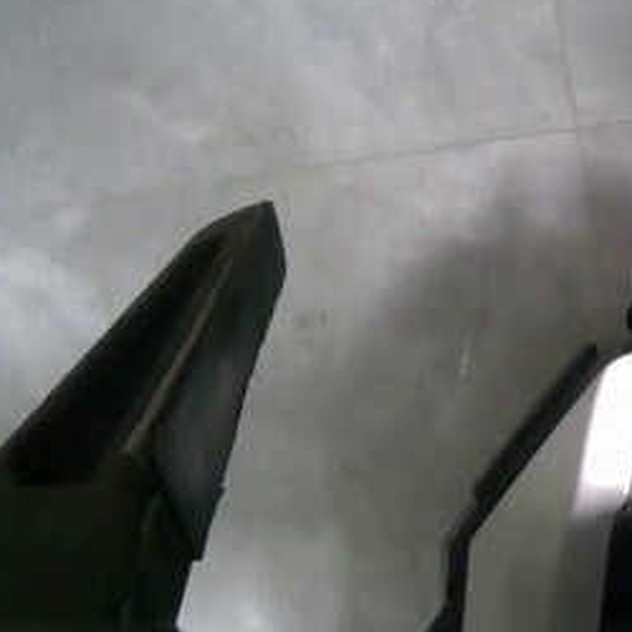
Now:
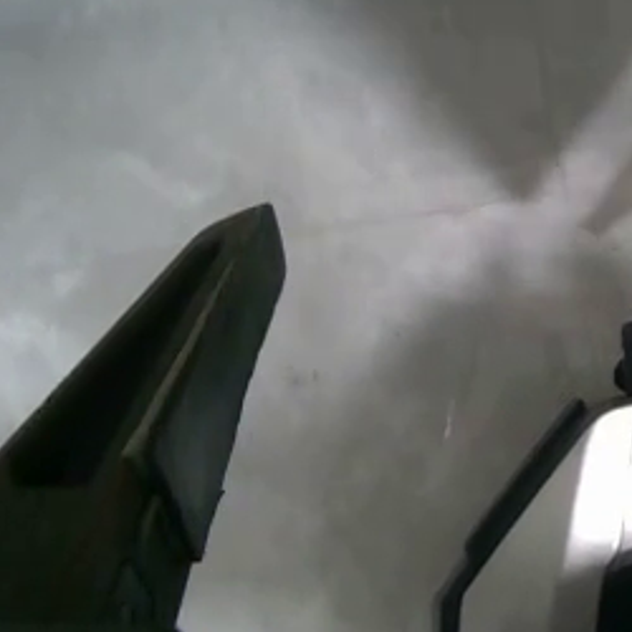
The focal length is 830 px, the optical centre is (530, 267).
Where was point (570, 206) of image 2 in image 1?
[584, 142]
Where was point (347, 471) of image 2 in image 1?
[357, 412]
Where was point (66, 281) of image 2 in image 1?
[69, 220]
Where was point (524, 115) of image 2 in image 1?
[537, 46]
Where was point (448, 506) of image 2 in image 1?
[460, 448]
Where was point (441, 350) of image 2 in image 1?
[451, 290]
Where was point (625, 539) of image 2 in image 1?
out of view
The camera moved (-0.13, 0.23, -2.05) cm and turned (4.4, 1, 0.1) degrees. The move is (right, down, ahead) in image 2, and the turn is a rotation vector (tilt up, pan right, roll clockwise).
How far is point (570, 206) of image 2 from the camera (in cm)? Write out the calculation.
In image 1: (584, 142)
Lens distortion: small
With the camera's turn undone = (584, 142) rotated by (-4.4, -1, -0.1) degrees = (569, 207)
Disparity in x = 569 − 570 = -1 px, too small to triangulate
Estimated depth ≈ 75.5 cm
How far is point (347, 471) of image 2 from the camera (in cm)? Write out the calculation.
In image 1: (357, 412)
Lens distortion: small
With the camera's turn undone = (357, 412) rotated by (-4.4, -1, -0.1) degrees = (339, 480)
Disparity in y = 480 − 471 = 9 px, too small to triangulate
Estimated depth ≈ 71.1 cm
